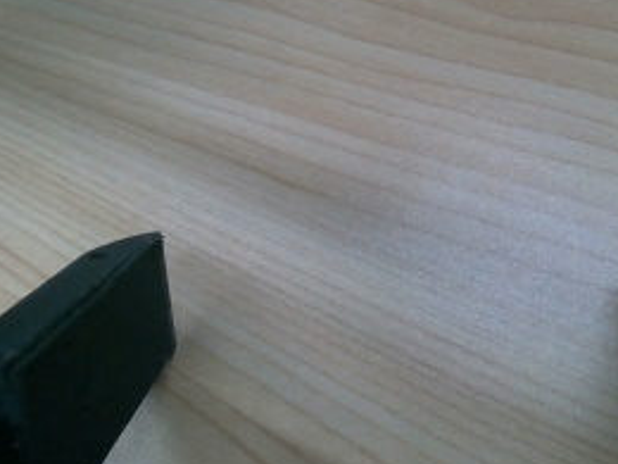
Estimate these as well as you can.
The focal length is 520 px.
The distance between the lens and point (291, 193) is 110 millimeters.
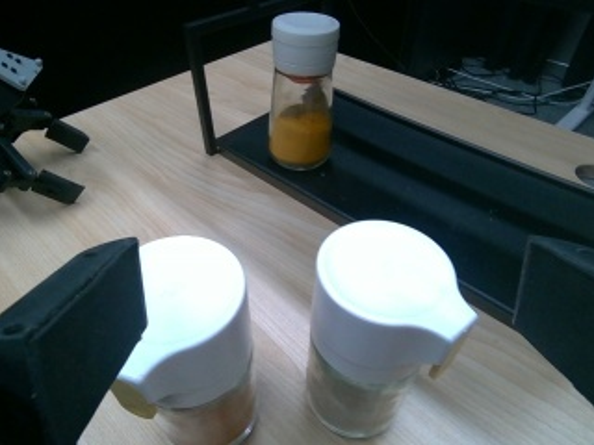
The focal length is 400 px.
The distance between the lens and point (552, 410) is 258 millimeters.
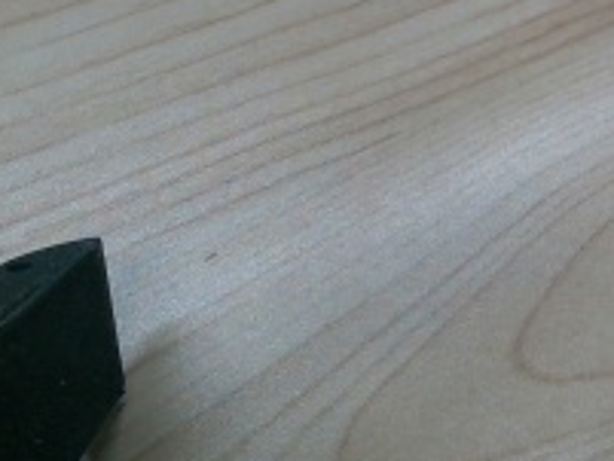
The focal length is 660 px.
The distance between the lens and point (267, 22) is 126 millimeters.
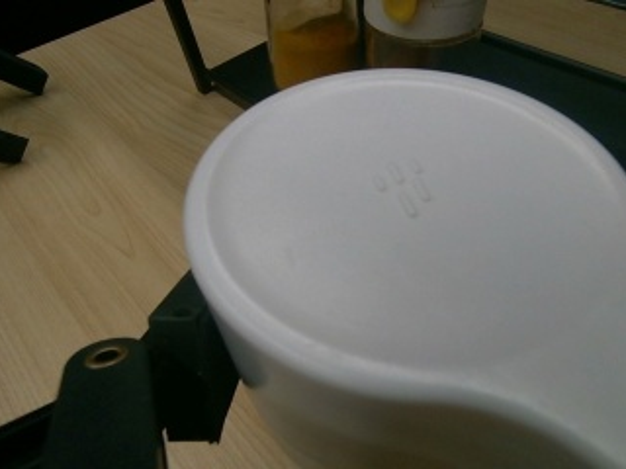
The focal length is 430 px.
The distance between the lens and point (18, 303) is 245 millimeters.
